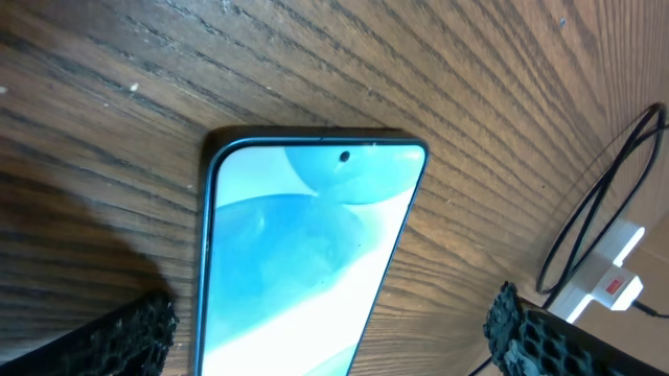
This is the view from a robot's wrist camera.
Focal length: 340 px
The phone at (309, 196) sits 10 centimetres from the camera.
In the gripper frame, the vertical correction needed to align with the phone at (309, 196) is 3 centimetres up.
